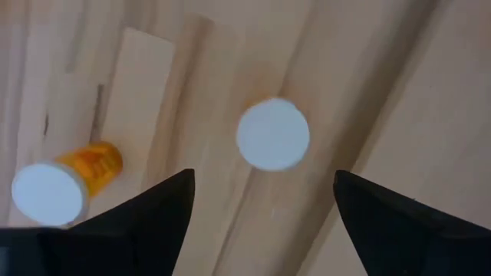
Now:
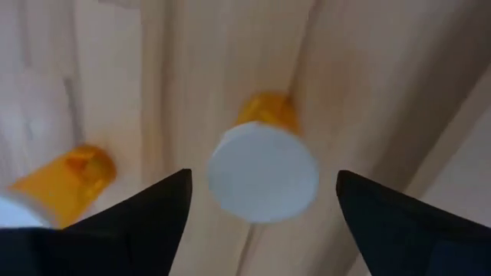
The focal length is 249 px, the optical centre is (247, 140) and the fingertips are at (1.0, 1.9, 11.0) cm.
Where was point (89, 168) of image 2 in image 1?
[101, 162]
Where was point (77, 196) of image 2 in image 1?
[88, 188]
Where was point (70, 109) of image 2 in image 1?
[95, 109]
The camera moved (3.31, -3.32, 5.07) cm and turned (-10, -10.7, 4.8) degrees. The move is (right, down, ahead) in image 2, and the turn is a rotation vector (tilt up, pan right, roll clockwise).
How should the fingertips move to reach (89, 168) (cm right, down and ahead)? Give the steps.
Same point in image 1: (101, 162)
Lens distortion: small
Without the rotation = (101, 162) rotated by (10, 10.7, -4.8) degrees = (159, 128)
Disparity in x = 159 - 89 = 70 px
Pixels from centre = 159 - 247 = -88 px
Depth = (focal length * move right - pixels from centre * move ahead) / disparity = (249 * 3.31 - (-88) * 5.07) / 70 = (824.19 - (-446.16)) / 70 = 1270.35 / 70 = 18.1 cm
Right of the camera = (x - centre x) * depth / focal length = (89 - 247) * 18.1 / 249 = -11.5 cm
Down from the camera = (y - centre y) * depth / focal length = (168 - 140) * 18.1 / 249 = 2.0 cm
From the fingertips = (right, down, depth) - fingertips = (-11.5, 2.0, 18.1) - (1.0, 1.9, 11.0) = (-12.5, 0.1, 7.1) cm
Would the fingertips close on that exact spot? no
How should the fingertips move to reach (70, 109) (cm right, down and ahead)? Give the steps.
Same point in image 1: (95, 109)
Lens distortion: small
Without the rotation = (95, 109) rotated by (10, 10.7, -4.8) degrees = (146, 79)
Disparity in x = 146 - 70 = 76 px
Pixels from centre = 146 - 247 = -101 px
Depth = (focal length * move right - pixels from centre * move ahead) / disparity = (249 * 3.31 - (-101) * 5.07) / 76 = (824.19 - (-512.07)) / 76 = 1336.26 / 76 = 17.6 cm
Right of the camera = (x - centre x) * depth / focal length = (70 - 247) * 17.6 / 249 = -12.5 cm
Down from the camera = (y - centre y) * depth / focal length = (109 - 140) * 17.6 / 249 = -2.2 cm
From the fingertips = (right, down, depth) - fingertips = (-12.5, -2.2, 17.6) - (1.0, 1.9, 11.0) = (-13.5, -4.1, 6.6) cm
Would the fingertips close on that exact spot? no
